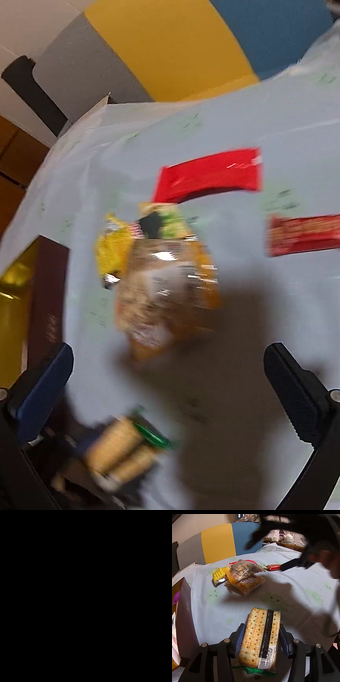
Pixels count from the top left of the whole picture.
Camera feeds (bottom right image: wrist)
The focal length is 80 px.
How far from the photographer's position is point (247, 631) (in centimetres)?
9.9

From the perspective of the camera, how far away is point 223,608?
0.16m

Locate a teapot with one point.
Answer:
[288,536]

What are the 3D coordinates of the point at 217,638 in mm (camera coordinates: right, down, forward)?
(-69, 67, 112)

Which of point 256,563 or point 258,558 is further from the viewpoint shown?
point 258,558

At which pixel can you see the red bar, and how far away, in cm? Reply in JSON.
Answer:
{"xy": [273, 567], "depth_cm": 26.4}

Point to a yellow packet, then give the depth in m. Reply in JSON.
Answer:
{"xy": [219, 575], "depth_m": 0.211}

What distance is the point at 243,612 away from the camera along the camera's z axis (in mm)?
149

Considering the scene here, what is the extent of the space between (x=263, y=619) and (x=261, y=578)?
10.8cm

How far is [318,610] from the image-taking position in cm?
14.3

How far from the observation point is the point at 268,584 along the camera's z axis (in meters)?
0.21

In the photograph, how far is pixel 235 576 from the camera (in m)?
0.18

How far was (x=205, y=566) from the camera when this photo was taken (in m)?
0.35

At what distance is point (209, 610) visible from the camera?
153 millimetres

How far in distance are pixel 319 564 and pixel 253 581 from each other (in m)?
0.56

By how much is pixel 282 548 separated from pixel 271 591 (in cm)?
74.8

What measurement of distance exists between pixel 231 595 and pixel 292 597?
0.14 metres

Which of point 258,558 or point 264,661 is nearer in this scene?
point 264,661

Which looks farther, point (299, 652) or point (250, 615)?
point (250, 615)

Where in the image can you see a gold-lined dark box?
[184,617]

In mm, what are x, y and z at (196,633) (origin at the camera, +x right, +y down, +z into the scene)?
(-121, 68, 114)
